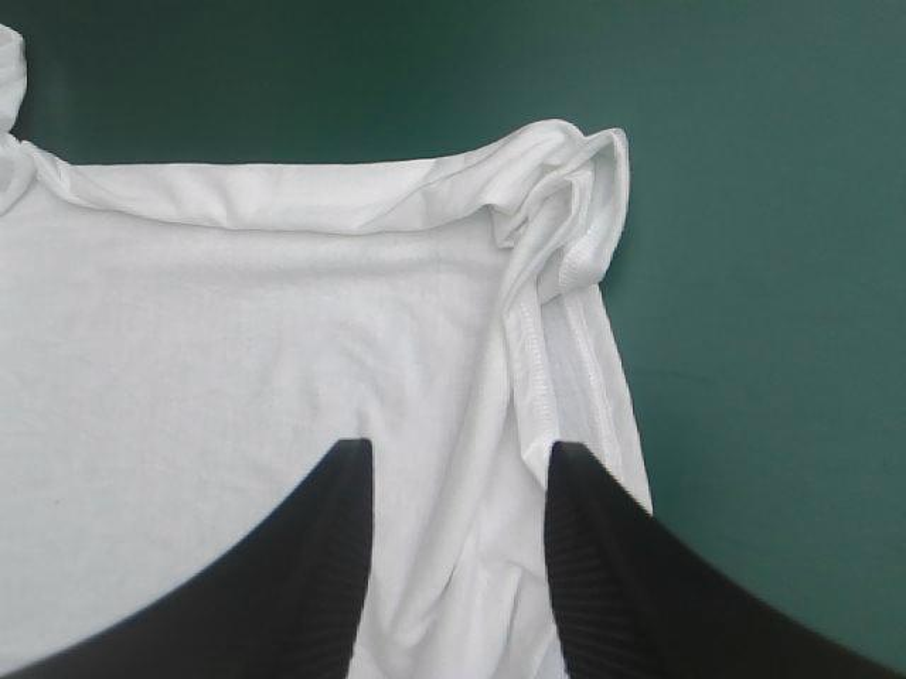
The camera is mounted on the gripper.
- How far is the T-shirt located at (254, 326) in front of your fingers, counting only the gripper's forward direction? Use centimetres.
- Estimated 24.9 cm.
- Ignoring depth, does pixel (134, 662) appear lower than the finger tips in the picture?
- Yes.
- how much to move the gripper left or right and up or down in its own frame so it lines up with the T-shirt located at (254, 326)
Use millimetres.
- It's 109 mm left and 71 mm down in the gripper's frame.
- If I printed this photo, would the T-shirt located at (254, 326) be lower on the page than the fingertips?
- No.
